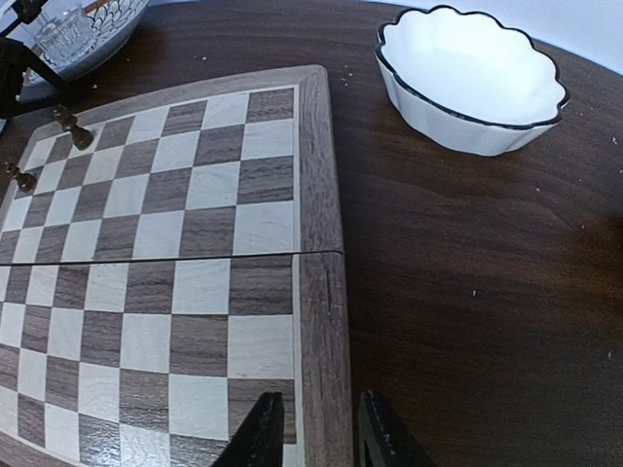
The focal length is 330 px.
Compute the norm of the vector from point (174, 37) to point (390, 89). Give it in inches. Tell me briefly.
That's roughly 10.3 inches.

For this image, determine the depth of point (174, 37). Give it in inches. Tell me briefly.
The camera is 12.0 inches from point (174, 37).

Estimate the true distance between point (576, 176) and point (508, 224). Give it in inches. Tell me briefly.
Around 3.3 inches.

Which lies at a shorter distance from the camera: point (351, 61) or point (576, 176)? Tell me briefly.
point (576, 176)

